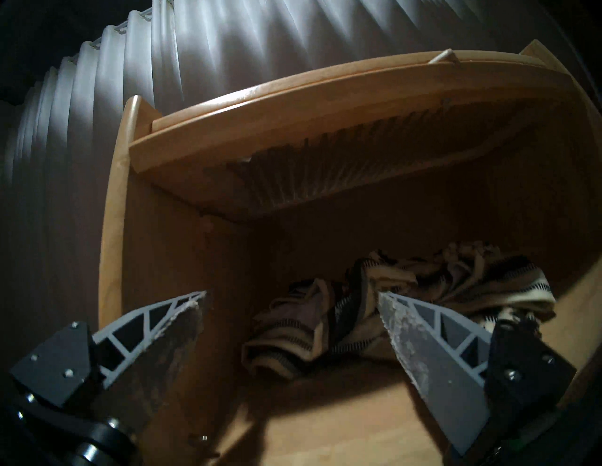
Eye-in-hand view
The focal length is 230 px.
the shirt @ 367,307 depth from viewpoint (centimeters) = 15
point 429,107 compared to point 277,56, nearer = point 429,107
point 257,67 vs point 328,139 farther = point 257,67
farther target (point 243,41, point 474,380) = point 243,41
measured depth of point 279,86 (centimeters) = 14
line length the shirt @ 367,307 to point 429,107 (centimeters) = 14
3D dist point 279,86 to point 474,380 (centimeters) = 17
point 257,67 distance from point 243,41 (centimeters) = 21
